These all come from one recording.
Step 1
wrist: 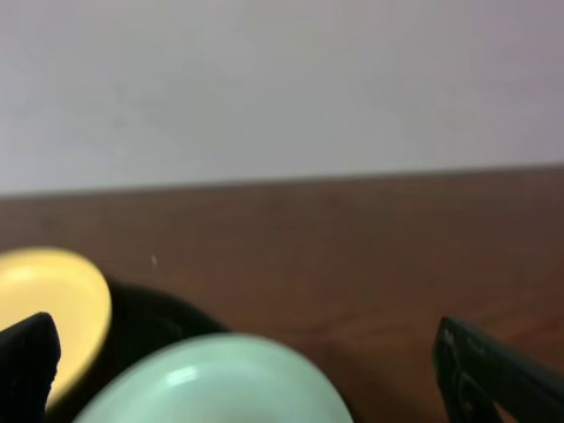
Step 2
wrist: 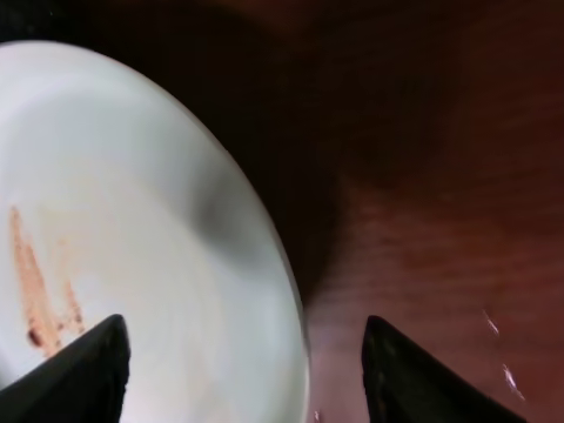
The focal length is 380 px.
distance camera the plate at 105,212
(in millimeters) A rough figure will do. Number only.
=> 145
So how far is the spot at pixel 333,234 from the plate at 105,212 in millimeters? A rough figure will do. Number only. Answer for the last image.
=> 90
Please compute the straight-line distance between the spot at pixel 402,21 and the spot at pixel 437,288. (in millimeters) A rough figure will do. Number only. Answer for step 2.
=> 95
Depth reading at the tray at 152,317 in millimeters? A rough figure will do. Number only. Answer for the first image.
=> 341
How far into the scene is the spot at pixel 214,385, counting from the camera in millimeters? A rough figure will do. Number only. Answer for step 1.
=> 265
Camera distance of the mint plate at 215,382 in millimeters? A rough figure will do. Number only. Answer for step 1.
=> 267
